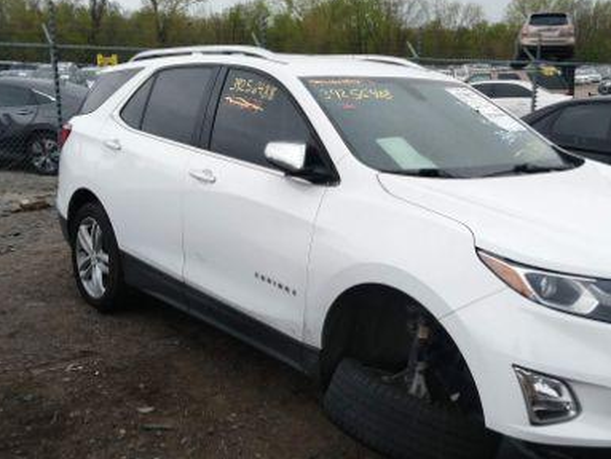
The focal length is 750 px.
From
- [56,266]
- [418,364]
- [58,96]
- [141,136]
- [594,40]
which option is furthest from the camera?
[594,40]

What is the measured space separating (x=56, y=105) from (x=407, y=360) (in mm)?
8620

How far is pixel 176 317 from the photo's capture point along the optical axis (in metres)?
4.96

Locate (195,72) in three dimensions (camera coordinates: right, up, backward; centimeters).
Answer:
(-63, 91, -437)

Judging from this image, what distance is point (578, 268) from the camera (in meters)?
2.48

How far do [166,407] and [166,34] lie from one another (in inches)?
811

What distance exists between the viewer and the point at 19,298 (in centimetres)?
537

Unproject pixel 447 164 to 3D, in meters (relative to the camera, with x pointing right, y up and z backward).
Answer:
(0.65, 0.29, -3.39)

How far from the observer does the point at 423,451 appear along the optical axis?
2.75 meters

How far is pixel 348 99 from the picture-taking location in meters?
3.63

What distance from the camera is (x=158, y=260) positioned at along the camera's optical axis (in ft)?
14.0

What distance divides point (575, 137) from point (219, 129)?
465 centimetres

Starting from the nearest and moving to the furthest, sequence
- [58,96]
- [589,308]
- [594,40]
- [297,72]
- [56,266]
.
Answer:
[589,308] → [297,72] → [56,266] → [58,96] → [594,40]

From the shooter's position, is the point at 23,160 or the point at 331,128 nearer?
the point at 331,128

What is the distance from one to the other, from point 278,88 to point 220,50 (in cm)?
93

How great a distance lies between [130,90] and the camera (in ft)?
15.8

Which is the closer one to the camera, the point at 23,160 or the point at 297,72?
the point at 297,72

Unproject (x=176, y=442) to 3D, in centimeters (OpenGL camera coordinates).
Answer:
(-58, -96, -339)

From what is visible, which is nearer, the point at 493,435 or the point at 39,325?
the point at 493,435

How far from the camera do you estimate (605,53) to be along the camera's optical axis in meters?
50.5

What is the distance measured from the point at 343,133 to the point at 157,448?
163 centimetres

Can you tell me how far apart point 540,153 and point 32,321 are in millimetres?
3310

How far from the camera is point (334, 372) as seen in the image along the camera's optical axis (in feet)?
10.5
